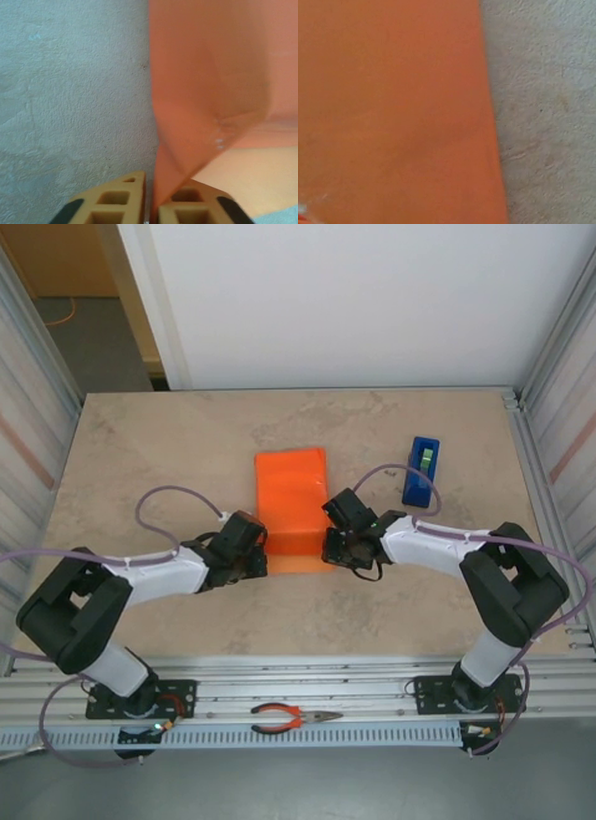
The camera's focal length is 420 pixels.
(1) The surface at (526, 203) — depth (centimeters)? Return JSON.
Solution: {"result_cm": 10.9}
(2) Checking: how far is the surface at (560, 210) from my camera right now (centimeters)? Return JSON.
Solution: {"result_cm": 10.5}
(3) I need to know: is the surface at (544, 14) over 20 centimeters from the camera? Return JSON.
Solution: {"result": false}
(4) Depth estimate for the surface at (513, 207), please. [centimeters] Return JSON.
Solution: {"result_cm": 11.1}
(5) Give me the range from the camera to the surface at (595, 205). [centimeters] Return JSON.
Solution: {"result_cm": 10.1}
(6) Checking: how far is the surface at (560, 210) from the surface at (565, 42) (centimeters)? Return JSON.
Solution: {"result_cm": 4.2}
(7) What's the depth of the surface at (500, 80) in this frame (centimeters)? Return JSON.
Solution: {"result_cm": 10.7}
